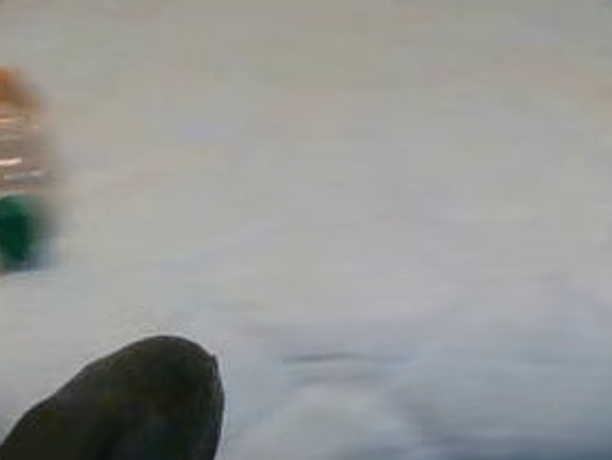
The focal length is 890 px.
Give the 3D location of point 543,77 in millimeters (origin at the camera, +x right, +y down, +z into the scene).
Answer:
(217, -139, 799)

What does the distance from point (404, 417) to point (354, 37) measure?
1.882 ft

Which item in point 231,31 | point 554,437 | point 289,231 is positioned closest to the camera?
point 554,437

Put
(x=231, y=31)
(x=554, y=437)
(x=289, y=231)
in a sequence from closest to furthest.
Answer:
1. (x=554, y=437)
2. (x=289, y=231)
3. (x=231, y=31)

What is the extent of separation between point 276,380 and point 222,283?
0.068 metres

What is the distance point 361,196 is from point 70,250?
0.555 ft

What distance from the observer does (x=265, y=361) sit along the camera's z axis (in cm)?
40.7

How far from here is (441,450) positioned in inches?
15.33

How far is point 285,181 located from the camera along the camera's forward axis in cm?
55.3

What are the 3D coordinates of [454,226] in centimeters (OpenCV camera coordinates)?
(8.5, -0.2, 50.1)

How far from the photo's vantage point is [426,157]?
59.5cm

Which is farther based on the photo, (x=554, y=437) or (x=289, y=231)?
(x=289, y=231)

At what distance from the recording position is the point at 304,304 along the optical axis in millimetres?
434

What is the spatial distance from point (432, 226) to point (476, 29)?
503mm

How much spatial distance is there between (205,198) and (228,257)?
70 mm

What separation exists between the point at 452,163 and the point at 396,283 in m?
0.159

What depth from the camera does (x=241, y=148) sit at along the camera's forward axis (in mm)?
599

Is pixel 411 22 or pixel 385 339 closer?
pixel 385 339

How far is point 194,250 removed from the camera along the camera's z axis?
0.472m

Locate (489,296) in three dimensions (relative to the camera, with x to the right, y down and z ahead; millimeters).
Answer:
(93, 34, 441)

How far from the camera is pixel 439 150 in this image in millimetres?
604

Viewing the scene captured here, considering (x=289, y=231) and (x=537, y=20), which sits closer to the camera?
(x=289, y=231)

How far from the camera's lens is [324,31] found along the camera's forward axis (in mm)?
917
